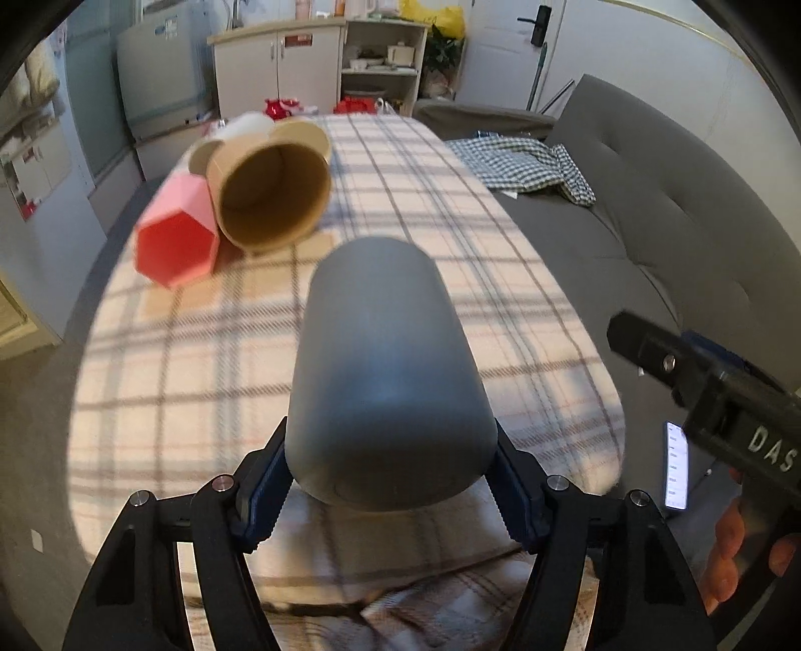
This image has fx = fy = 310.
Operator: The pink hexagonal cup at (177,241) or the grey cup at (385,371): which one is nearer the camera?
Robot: grey cup
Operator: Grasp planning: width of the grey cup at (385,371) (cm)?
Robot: 6.0
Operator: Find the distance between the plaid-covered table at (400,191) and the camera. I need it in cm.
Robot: 28.6
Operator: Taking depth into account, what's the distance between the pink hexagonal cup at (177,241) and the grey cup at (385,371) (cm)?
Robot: 18.6
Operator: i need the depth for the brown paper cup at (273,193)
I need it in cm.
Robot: 25.1
